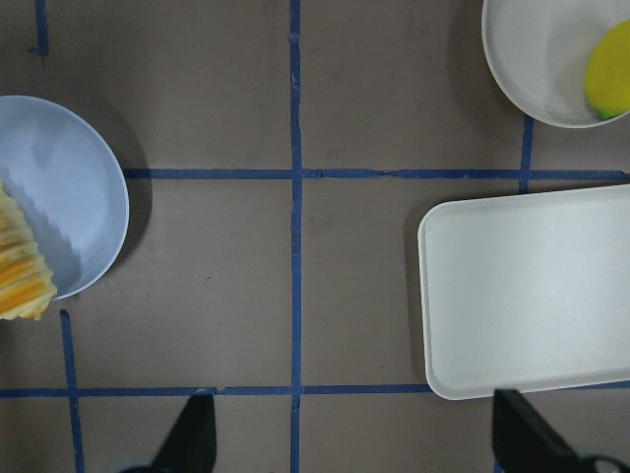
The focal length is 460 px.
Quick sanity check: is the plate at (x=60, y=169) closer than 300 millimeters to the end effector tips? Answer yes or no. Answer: no
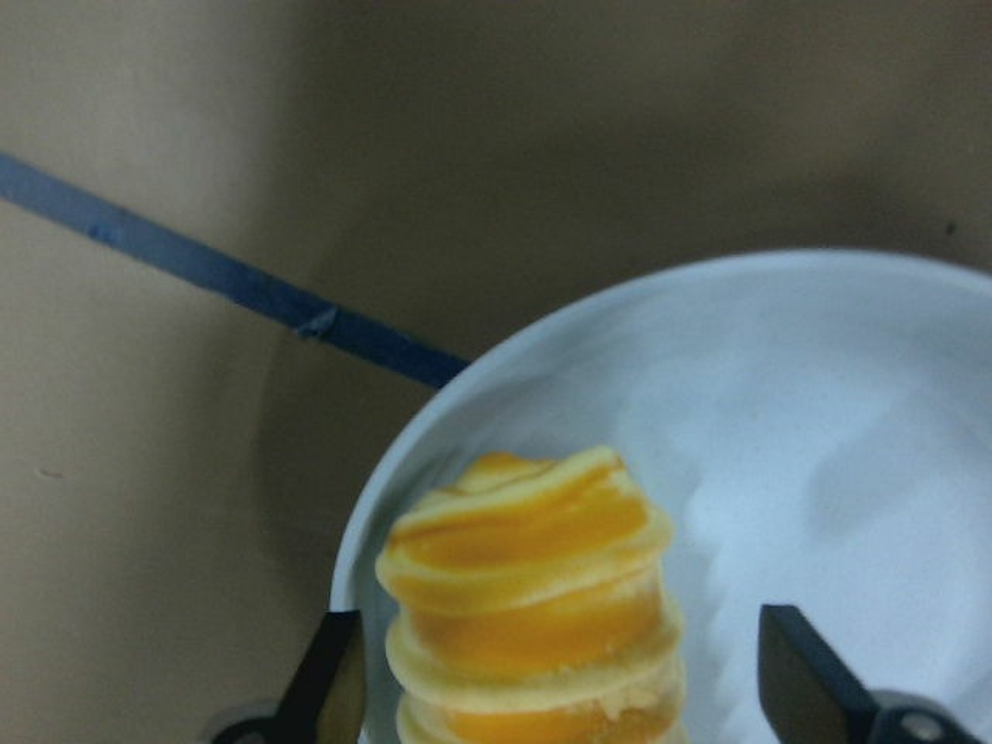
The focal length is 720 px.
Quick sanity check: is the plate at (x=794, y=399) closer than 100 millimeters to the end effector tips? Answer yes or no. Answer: yes
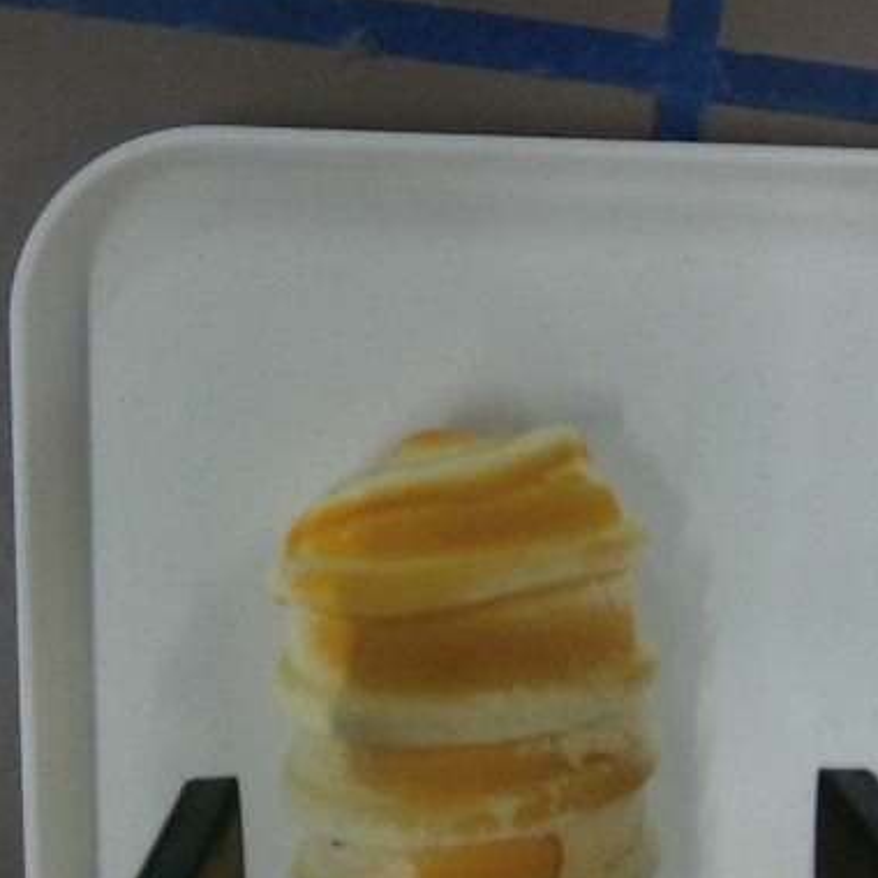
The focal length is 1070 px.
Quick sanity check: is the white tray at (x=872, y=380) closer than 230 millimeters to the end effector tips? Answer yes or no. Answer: yes
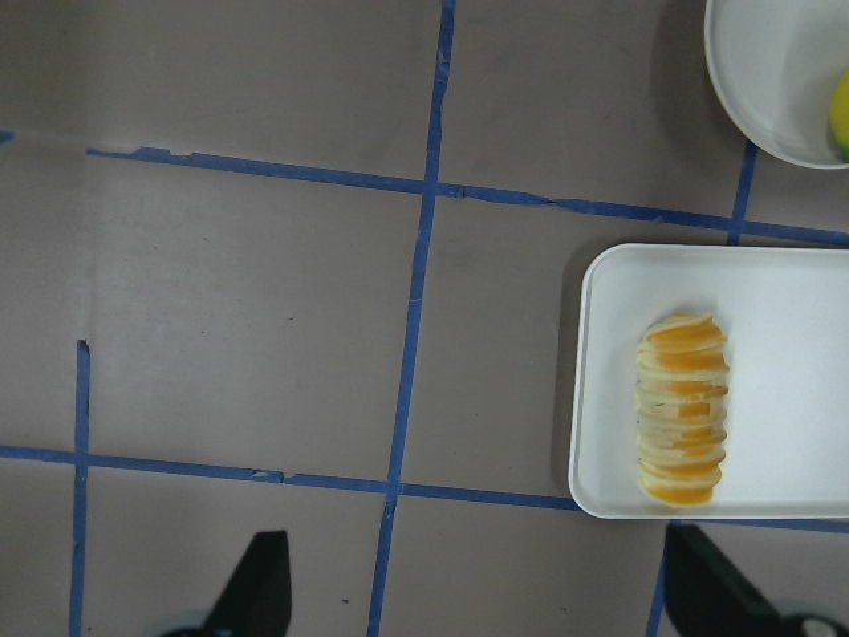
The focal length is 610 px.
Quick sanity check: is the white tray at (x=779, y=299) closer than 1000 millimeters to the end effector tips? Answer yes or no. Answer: yes
